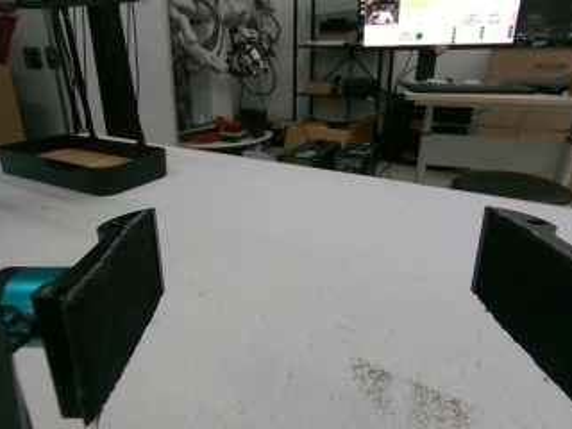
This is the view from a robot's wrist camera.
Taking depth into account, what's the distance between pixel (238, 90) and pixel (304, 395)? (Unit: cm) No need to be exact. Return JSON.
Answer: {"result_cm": 334}
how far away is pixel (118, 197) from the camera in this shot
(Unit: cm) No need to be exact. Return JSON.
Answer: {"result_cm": 38}
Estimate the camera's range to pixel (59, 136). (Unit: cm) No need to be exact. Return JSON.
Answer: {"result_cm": 53}
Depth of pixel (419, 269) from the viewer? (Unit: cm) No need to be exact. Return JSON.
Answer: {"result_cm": 26}
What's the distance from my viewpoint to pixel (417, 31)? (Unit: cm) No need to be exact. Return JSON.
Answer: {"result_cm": 156}
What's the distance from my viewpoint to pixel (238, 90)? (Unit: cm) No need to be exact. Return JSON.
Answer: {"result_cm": 328}
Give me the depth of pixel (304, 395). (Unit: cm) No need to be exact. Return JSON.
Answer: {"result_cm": 16}
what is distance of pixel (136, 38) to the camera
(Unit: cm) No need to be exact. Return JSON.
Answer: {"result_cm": 179}
